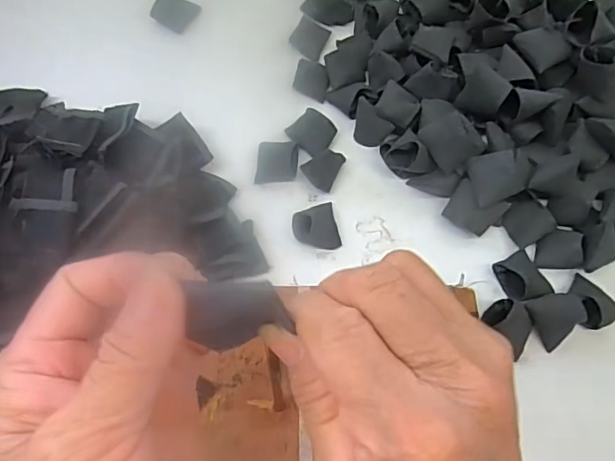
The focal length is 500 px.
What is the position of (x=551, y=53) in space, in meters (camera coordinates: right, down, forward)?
(0.212, -0.154, 0.437)

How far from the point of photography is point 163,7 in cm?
50.8

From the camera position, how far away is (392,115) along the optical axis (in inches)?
16.99

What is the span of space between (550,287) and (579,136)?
13.2cm

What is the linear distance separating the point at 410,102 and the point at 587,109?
153mm

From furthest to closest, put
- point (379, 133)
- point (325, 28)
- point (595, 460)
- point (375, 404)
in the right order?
point (325, 28) → point (379, 133) → point (595, 460) → point (375, 404)

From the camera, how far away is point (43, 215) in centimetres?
33.3

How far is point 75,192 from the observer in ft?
1.170

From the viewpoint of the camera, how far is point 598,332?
0.392 m

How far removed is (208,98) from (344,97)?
0.131m

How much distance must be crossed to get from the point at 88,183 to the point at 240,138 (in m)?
0.145

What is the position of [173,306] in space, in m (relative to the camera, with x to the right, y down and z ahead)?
(-0.039, 0.022, 0.143)

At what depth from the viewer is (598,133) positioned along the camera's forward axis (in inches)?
16.79

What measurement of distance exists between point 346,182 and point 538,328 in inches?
7.71

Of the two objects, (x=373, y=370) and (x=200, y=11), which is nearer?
(x=373, y=370)

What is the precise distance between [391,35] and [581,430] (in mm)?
371

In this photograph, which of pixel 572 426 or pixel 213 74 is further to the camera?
pixel 213 74

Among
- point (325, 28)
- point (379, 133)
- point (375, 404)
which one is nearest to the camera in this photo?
point (375, 404)

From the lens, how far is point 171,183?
39.7 centimetres

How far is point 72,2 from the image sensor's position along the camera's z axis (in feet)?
1.722

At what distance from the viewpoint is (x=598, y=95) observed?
17.08 inches

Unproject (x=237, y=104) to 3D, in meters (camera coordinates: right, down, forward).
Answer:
(-0.068, -0.121, 0.475)

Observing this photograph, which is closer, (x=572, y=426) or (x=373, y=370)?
(x=373, y=370)
